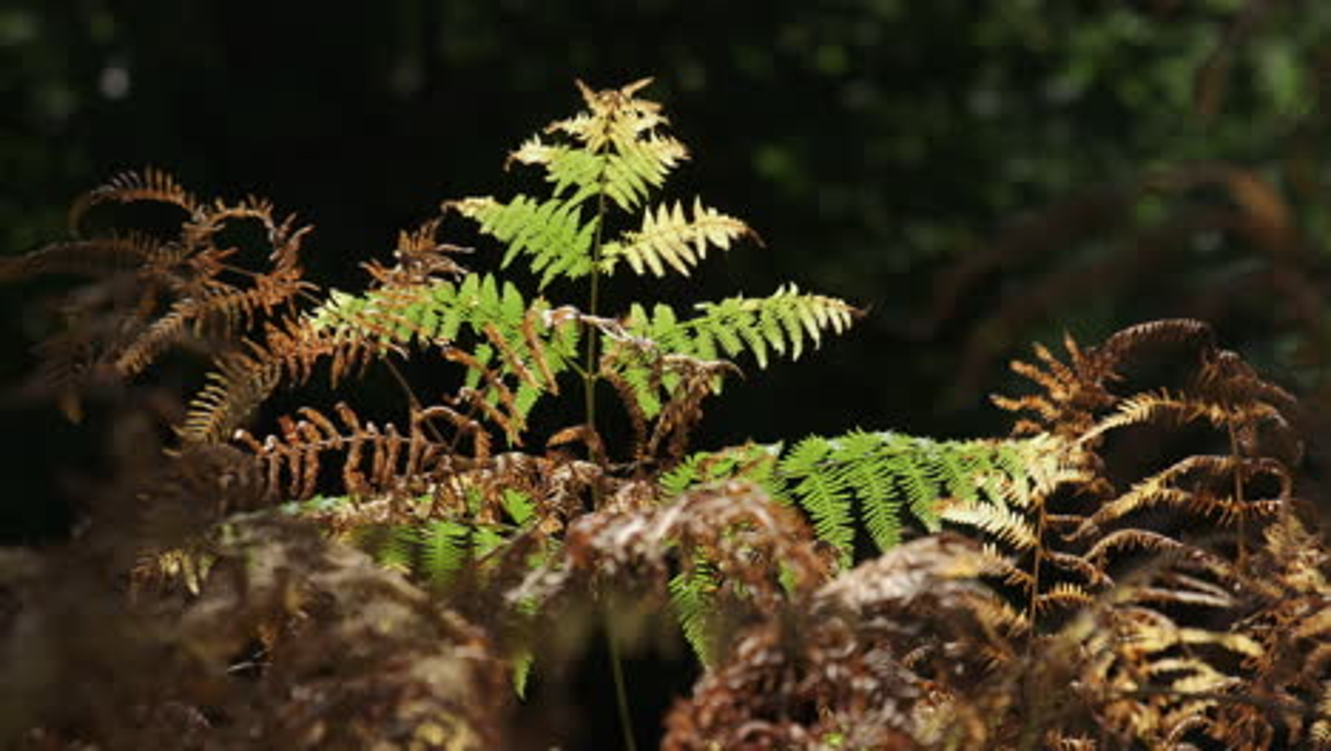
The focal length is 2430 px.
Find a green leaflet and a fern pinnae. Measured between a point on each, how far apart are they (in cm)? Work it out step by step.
Green leaflet: at (874, 479), depth ≈ 153.9 cm
Fern pinnae: at (823, 493), depth ≈ 154.6 cm
Difference across the image ≈ 3.3 cm
Depth difference = 154.6 - 153.9 = 0.7 cm
Total distance = sqrt(difference across the image^2 + depth difference^2) = sqrt(3.3^2 + 0.7^2) = 3.4 cm
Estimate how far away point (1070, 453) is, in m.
1.430
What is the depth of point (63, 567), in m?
1.114
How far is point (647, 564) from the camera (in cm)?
121.6
